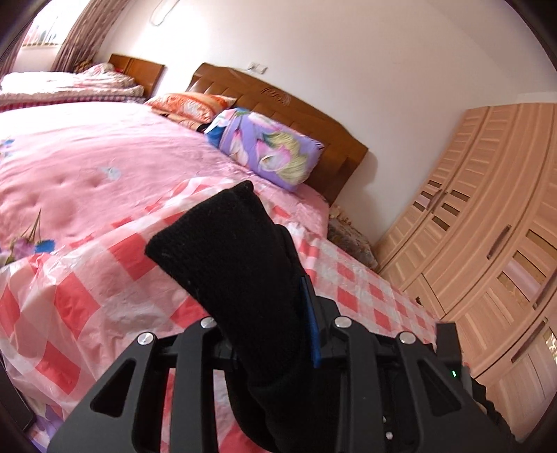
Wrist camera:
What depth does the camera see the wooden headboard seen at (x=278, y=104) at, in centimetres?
162.1 cm.
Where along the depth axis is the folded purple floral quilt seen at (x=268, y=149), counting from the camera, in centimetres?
116.9 cm.
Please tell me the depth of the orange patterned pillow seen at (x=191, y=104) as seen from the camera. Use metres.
1.241 m.
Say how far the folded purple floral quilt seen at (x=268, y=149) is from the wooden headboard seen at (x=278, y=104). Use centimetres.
76.3 cm.
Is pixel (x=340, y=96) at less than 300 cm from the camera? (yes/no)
Yes.
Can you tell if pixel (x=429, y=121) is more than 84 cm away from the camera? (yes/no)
Yes.
